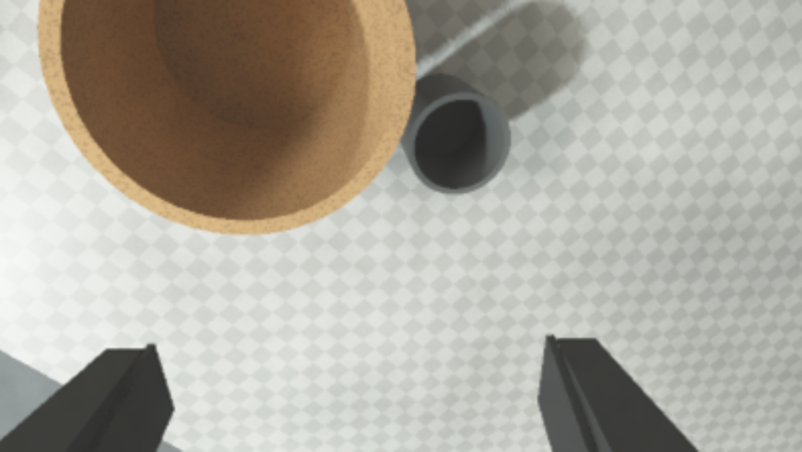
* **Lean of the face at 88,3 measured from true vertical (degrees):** 2 deg
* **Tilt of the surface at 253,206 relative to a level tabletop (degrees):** 89 deg
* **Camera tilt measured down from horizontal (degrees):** 62 deg
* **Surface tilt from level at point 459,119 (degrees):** 0 deg
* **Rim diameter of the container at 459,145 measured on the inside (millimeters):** 34mm
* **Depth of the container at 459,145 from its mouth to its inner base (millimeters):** 35mm
